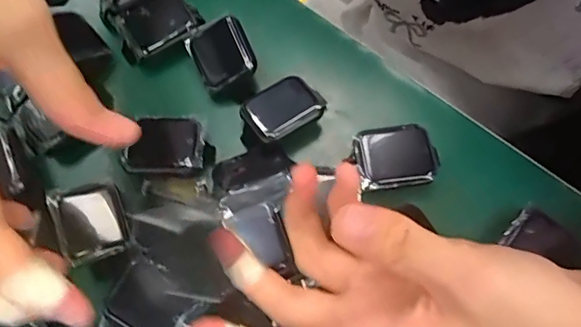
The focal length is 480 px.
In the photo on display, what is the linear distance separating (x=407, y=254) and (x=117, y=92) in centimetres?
21.8

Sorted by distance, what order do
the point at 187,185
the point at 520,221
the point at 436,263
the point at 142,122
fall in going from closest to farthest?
the point at 436,263
the point at 187,185
the point at 520,221
the point at 142,122

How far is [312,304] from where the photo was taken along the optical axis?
205 millimetres

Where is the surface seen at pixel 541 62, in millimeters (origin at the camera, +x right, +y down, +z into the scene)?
(161, -65, 305)

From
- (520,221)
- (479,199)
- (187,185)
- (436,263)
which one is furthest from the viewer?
(479,199)

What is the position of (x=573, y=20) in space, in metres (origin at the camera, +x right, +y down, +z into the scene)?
(0.163, -0.082, 0.274)

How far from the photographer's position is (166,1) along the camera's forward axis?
0.304m

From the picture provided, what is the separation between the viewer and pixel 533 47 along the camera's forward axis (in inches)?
12.03

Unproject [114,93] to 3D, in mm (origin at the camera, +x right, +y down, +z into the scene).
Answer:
(-112, -44, 302)

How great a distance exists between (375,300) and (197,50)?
0.612ft

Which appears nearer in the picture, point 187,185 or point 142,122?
point 187,185

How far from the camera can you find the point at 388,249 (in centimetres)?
16.5

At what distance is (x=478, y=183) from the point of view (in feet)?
1.060

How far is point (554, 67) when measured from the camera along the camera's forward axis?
0.298 metres

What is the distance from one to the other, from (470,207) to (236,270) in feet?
0.598

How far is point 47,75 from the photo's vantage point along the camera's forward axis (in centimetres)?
16.2

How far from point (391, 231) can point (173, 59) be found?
201 mm

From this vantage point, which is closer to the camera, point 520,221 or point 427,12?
point 520,221

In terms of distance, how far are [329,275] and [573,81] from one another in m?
0.202

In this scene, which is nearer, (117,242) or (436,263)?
(436,263)

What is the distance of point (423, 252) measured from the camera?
0.529ft

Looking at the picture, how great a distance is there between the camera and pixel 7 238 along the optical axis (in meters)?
0.138

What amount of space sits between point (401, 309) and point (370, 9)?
1.164 feet
